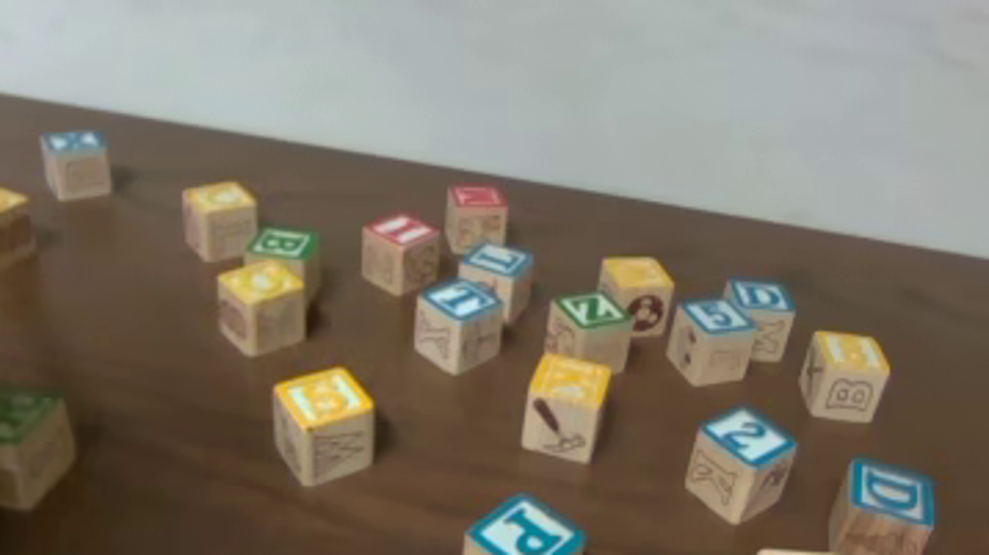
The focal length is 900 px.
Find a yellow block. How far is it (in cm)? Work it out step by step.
Location: (321, 398)
Edge pixels: (289, 407), (358, 387)
Apparent size = √((358 - 289)² + (407 - 387)²) = 72 px
Actual size ≈ 2.7 cm
Distance = focal length × actual size / apparent size = 900 × 2.7 / 72 = 33.8 cm
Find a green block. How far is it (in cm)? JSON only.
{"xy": [4, 415], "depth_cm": 31.4}
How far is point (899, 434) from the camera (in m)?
0.43
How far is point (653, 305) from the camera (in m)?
0.46
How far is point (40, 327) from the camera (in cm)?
41.2
